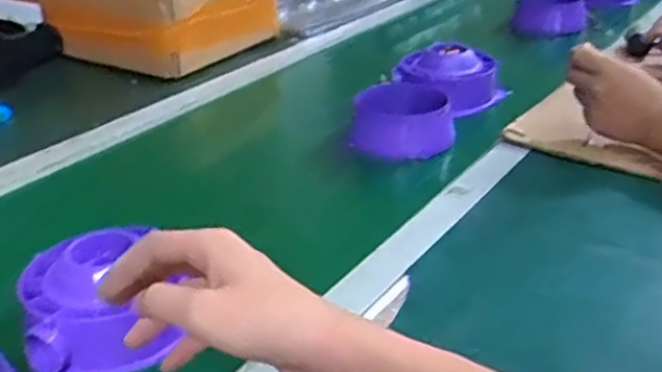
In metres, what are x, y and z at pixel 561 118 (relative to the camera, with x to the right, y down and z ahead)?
(0.261, -0.077, 0.836)

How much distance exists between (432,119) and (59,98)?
1.824 feet

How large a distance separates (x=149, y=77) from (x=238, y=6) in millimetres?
179

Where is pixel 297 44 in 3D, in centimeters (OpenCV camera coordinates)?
(-5.5, -23.4, 122.6)

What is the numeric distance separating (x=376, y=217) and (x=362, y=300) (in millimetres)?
238

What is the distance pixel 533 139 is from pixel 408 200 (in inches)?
6.16

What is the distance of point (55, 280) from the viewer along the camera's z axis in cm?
55.2

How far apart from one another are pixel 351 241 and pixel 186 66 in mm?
390

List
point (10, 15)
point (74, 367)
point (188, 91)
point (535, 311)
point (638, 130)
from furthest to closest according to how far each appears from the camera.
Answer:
point (10, 15), point (188, 91), point (638, 130), point (535, 311), point (74, 367)

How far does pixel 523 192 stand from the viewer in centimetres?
73.5

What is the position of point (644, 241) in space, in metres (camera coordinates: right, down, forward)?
(0.274, 0.048, 0.645)

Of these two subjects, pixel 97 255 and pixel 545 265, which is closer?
pixel 97 255

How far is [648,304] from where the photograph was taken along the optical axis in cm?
59.7

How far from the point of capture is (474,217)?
0.694 m

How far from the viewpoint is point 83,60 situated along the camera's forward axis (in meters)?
1.144

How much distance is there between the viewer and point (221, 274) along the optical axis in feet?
1.281

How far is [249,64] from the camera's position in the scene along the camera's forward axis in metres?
1.129

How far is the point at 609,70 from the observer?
76.8cm

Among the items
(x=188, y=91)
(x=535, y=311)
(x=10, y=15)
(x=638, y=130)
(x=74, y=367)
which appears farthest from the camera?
(x=10, y=15)

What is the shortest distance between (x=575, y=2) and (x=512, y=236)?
0.700m

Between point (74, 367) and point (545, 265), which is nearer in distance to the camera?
point (74, 367)

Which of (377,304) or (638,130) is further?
(638,130)

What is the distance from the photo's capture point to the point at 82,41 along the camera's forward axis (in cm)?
112.4
